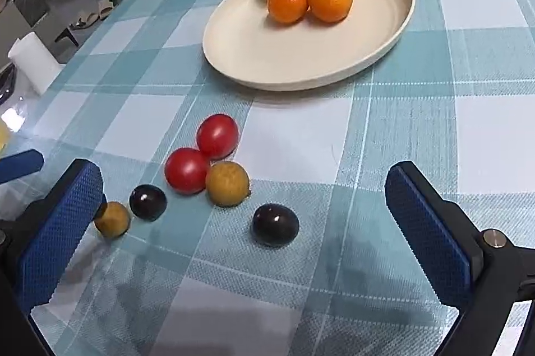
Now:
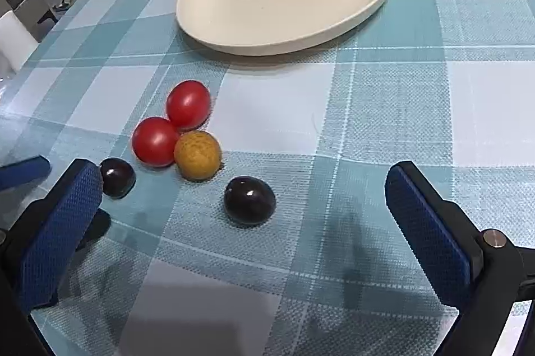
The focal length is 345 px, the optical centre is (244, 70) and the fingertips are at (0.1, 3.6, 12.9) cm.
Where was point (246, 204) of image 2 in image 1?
[272, 228]
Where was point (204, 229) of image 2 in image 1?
[233, 251]
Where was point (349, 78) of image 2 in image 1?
[366, 112]
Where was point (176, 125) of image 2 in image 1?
[206, 154]
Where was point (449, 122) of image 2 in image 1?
[455, 154]
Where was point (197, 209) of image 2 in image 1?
[226, 232]
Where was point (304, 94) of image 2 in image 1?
[325, 128]
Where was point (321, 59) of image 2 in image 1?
[339, 94]
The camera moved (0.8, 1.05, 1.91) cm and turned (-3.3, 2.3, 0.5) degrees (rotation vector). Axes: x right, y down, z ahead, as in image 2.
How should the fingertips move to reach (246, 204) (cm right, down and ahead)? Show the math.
Match in image 1: (272, 228)
Lens distortion: too large to triangulate
Depth by eye ≈ 15.6 cm
Right of the camera ≈ 0.1 cm
Down from the camera ≈ 6.4 cm
From the fingertips = (right, down, depth) - fingertips = (0.1, 6.4, 15.6) - (0.1, 3.6, 12.9) = (0.0, 2.8, 2.7) cm
Between the fingers? no
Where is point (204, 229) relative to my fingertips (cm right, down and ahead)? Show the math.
Match in image 1: (233, 251)
Lens distortion: too large to triangulate
Depth by eye ≈ 17.3 cm
Right of the camera ≈ -2.1 cm
Down from the camera ≈ 8.7 cm
From the fingertips = (right, down, depth) - fingertips = (-2.1, 8.7, 17.3) - (0.1, 3.6, 12.9) = (-2.2, 5.1, 4.4) cm
Between the fingers? no
